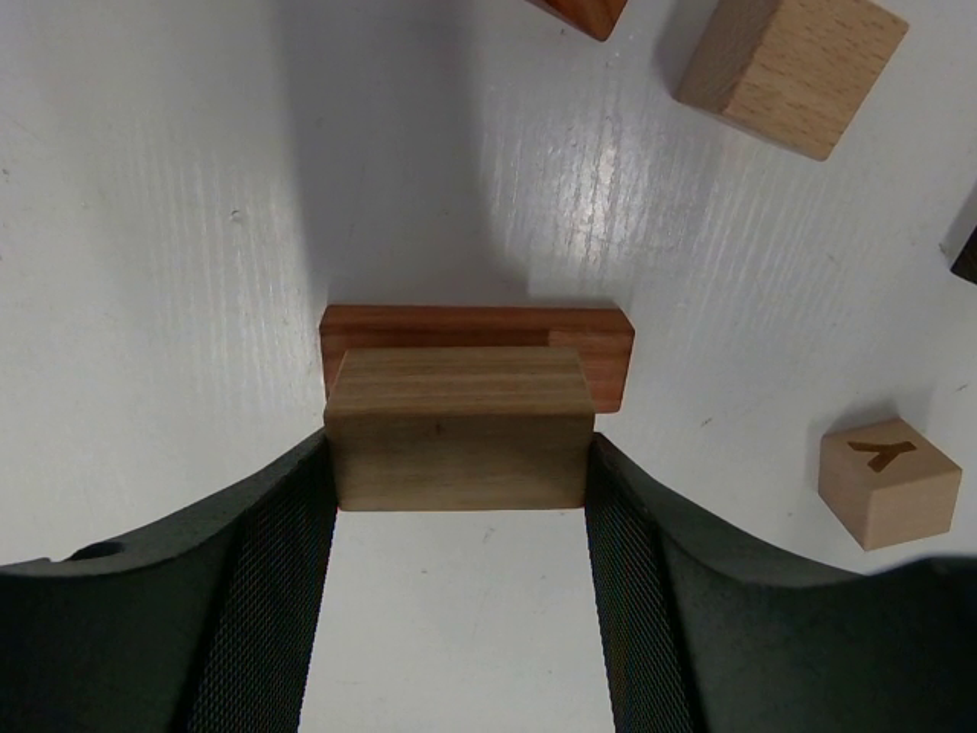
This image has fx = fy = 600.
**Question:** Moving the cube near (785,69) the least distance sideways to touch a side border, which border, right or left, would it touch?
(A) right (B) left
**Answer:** A

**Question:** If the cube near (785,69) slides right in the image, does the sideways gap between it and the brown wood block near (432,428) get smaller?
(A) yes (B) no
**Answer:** B

